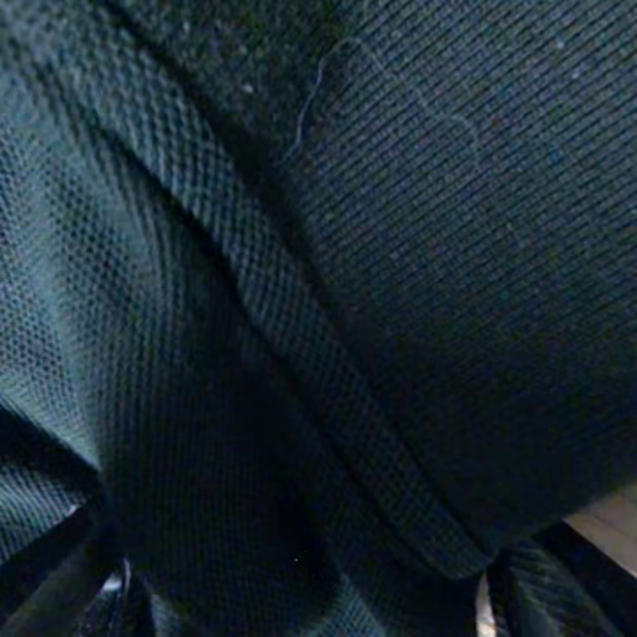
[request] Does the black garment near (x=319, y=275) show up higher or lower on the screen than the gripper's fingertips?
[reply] higher
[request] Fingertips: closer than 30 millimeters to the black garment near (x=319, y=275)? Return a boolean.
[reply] false
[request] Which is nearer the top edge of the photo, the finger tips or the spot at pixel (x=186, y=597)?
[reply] the finger tips
